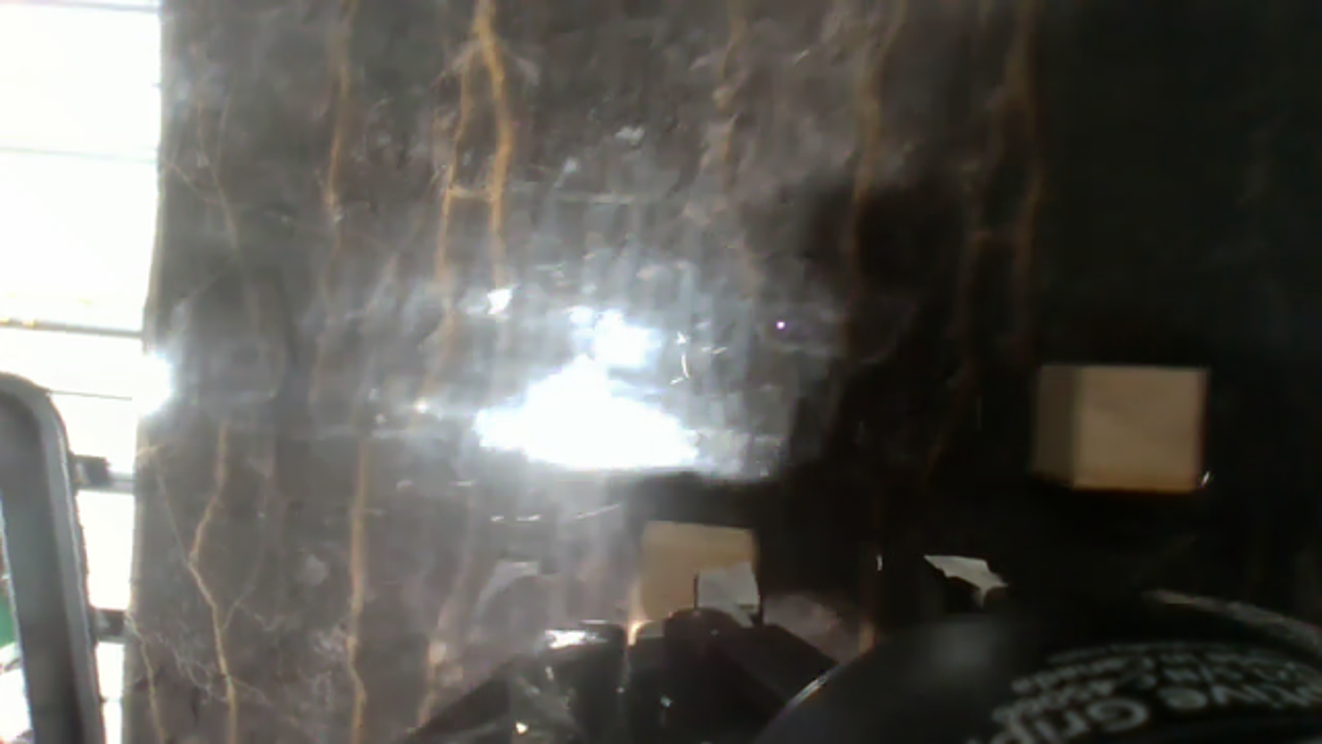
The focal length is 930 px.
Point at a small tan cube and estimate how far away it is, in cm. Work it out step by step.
Pixel: (1118, 432)
Edge pixels: (1116, 488), (1122, 367)
Span in the image = √((1122 - 1116)² + (488 - 367)²) = 121 px
Actual span ≈ 3.0 cm
Depth = focal length · actual span / span in the image = 930 · 3.0 / 121 = 23.1 cm
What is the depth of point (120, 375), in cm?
27.0
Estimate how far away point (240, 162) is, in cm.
26.4
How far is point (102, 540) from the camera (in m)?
0.274
